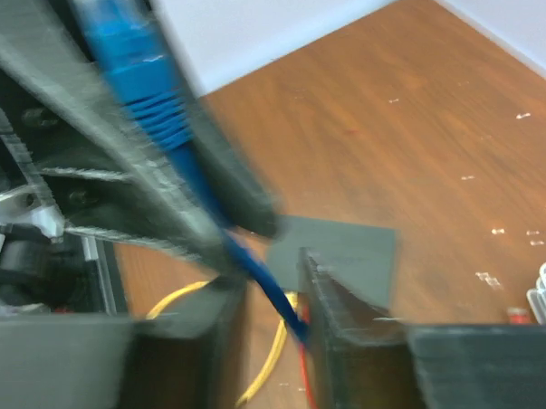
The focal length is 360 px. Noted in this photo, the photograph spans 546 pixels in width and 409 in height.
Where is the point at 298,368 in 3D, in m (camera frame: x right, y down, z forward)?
(0.030, 0.192, 0.409)

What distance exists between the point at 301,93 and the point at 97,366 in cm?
63.1

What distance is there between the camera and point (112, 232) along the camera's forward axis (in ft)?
0.380

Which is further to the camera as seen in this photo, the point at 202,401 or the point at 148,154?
the point at 148,154

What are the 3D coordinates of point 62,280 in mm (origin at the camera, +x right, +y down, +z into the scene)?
(-286, 103, 484)

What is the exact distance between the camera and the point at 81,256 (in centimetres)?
54.3

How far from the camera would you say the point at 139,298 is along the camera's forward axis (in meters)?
0.499

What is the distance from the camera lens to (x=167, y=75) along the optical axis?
0.322ft

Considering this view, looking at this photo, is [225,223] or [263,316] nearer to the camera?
[225,223]

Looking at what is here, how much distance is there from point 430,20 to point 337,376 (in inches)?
29.21

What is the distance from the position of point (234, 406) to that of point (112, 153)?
71mm

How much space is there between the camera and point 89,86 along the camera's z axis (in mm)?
93

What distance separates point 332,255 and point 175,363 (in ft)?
1.339

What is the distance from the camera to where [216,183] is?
0.103 meters

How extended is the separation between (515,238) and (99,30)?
48.5 cm

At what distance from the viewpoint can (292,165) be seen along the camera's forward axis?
1.816 feet

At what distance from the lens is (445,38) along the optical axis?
2.014 ft

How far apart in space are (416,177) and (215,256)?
461mm

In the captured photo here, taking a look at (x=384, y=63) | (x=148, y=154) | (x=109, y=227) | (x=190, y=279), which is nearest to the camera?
(x=148, y=154)

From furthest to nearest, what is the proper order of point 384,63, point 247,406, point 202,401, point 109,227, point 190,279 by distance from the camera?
point 384,63 > point 190,279 > point 247,406 > point 109,227 > point 202,401

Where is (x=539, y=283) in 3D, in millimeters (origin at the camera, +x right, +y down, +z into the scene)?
(268, 80, 348)

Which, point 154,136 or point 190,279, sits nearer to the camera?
point 154,136

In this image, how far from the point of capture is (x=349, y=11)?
69.9 centimetres
